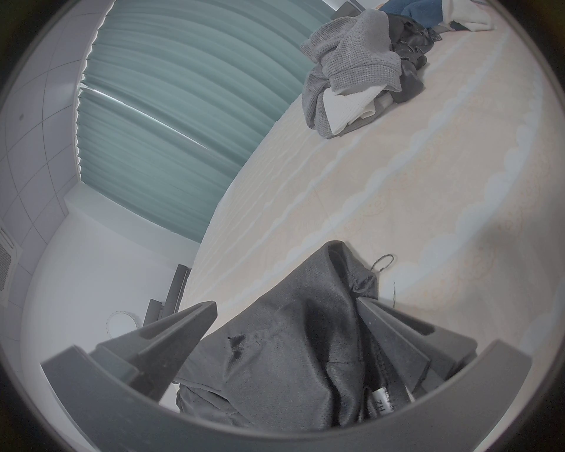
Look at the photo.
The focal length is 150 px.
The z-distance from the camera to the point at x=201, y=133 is 121.8 centimetres.
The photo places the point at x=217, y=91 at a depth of 95.5 centimetres.
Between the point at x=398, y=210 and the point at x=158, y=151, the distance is 201.3 centimetres.
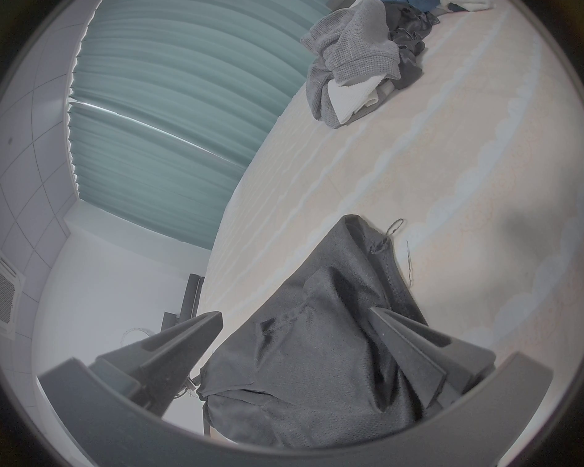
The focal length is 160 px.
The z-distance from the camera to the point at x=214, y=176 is 154.3 centimetres.
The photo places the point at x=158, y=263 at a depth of 185.0 centimetres.
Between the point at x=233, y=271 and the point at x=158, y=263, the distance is 226.6 centimetres.
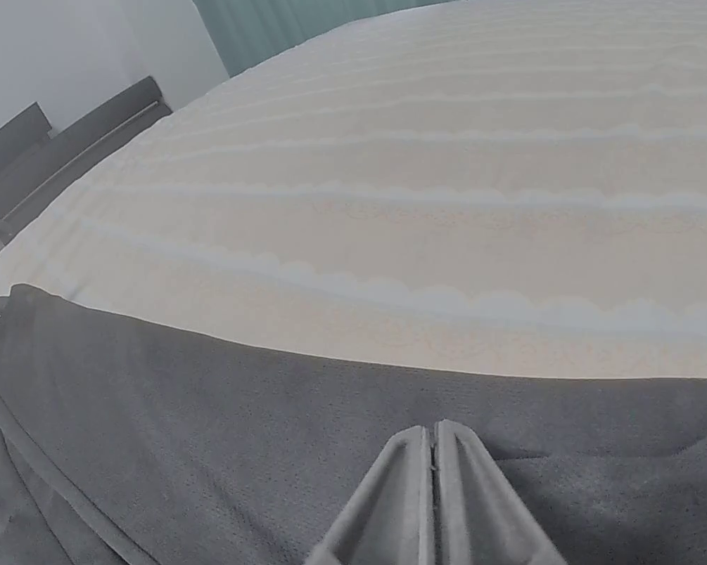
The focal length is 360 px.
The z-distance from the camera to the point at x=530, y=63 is 31.9 centimetres.
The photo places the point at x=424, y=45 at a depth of 50.8 centimetres.
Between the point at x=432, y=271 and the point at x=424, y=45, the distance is 51.1 centimetres.
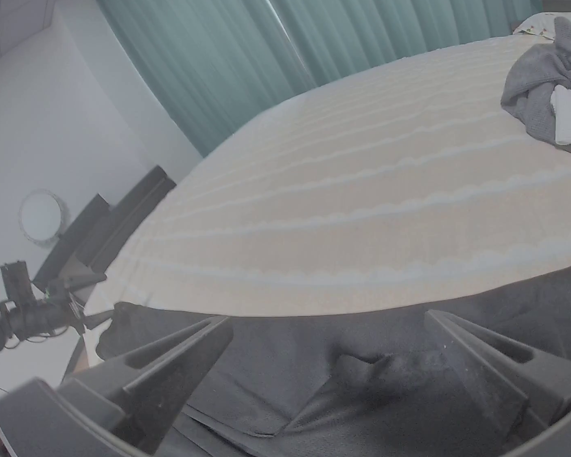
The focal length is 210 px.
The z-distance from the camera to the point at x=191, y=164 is 231.6 centimetres.
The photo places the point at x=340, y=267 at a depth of 19.0 centimetres.
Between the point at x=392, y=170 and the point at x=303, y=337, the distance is 21.4 centimetres.
